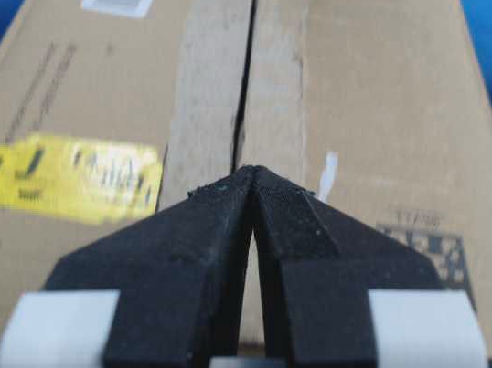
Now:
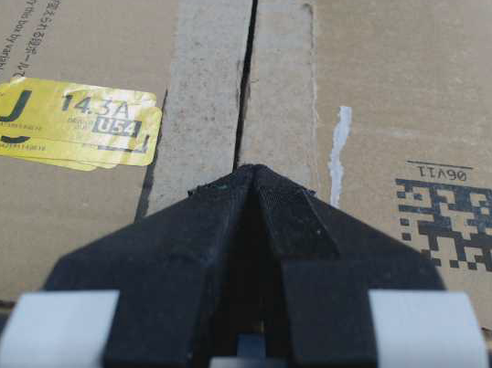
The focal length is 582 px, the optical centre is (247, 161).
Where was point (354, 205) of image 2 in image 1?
hidden
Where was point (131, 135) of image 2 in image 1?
[135, 188]
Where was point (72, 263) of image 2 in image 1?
on the gripper
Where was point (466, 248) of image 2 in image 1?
hidden
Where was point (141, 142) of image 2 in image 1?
[145, 197]
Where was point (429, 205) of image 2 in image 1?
hidden
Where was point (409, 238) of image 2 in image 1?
hidden
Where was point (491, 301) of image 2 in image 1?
hidden
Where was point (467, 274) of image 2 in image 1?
hidden
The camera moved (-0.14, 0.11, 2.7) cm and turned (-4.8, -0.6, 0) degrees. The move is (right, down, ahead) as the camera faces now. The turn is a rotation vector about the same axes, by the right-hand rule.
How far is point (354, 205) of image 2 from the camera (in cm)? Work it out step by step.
Match in image 1: hidden, so can't triangulate
Depth by eye ≈ 17.4 cm
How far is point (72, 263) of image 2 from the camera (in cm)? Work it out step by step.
Match in image 1: it moves with the camera, so can't triangulate
Depth by eye ≈ 7.5 cm
